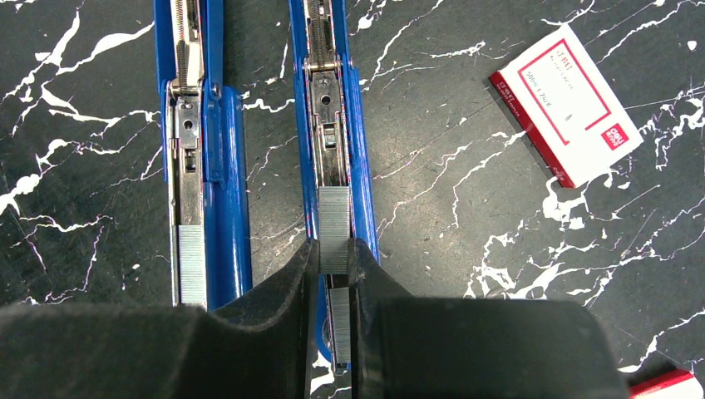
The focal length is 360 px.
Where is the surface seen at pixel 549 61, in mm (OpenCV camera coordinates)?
(92, -66, 167)

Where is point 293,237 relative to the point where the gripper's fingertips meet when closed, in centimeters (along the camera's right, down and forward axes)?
(-2.3, 0.0, 3.7)

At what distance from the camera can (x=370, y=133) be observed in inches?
7.16

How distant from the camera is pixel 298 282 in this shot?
9.4 centimetres

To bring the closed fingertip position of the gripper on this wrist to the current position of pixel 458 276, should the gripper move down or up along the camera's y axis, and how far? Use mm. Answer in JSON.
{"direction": "down", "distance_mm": 20}

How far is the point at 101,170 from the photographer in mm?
185

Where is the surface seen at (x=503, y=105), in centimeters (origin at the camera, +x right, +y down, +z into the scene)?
(7.5, -4.9, 18.0)

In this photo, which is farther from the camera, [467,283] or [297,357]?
[467,283]

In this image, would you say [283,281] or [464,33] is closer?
[283,281]

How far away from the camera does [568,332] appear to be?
0.03 metres

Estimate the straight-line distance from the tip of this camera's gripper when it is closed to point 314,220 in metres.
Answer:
0.02

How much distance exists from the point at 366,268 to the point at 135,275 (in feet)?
0.48

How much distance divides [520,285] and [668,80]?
12.6 cm

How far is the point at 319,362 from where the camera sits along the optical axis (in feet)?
0.62

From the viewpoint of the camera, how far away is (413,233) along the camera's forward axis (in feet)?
0.61

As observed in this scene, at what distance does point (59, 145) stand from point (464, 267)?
0.22 meters

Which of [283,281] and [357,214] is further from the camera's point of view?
[357,214]

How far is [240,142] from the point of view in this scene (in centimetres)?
18.0

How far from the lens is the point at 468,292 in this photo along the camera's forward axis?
18.7 cm

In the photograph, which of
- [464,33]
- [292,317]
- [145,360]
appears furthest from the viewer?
[464,33]

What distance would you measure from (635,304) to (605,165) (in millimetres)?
78

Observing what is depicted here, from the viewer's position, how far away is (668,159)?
0.593 ft

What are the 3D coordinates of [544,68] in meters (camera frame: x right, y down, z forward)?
(0.090, -0.063, 0.167)

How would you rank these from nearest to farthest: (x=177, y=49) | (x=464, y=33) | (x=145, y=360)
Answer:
(x=145, y=360)
(x=177, y=49)
(x=464, y=33)

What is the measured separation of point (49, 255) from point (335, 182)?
0.16 meters

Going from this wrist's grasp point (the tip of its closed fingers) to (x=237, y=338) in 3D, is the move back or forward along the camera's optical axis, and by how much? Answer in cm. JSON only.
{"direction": "back", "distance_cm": 10.5}

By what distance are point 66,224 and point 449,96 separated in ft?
0.69
